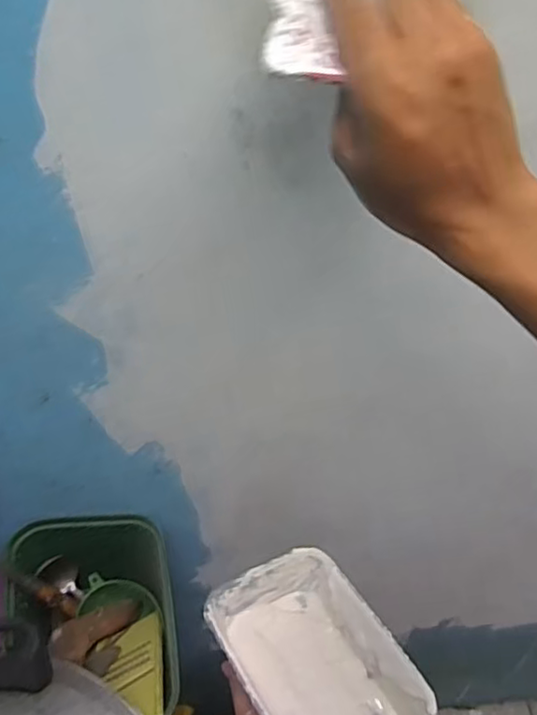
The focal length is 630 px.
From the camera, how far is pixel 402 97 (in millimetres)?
243

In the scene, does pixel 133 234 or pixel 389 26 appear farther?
pixel 133 234

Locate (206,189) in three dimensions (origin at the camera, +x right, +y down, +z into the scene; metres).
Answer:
(-0.043, -0.115, 0.436)

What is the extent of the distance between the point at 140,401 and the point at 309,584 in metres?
0.229

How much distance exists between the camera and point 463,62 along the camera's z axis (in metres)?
0.246

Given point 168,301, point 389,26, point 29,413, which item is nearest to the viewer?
point 389,26

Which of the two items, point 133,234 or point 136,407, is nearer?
point 133,234

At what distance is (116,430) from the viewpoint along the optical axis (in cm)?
60.4

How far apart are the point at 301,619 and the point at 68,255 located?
1.179ft

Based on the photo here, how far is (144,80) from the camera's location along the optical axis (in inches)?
15.14

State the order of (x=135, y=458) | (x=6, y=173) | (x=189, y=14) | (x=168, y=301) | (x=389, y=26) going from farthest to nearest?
(x=135, y=458) → (x=168, y=301) → (x=6, y=173) → (x=189, y=14) → (x=389, y=26)

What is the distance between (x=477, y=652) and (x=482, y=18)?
1.156 meters

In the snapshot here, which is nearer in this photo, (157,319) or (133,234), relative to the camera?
(133,234)

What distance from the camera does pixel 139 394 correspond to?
0.575 metres

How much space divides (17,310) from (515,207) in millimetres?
381

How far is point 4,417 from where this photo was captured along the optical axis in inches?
22.93

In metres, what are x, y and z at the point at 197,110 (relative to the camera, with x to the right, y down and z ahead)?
(-0.044, -0.154, 0.399)

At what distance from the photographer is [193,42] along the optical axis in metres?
0.374

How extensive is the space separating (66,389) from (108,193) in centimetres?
20.9

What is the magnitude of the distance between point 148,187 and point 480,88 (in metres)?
0.243

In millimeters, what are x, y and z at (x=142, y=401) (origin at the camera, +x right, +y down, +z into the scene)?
(-117, 42, 582)

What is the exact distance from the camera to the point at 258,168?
1.419 feet

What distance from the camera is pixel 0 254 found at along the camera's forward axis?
45.5cm
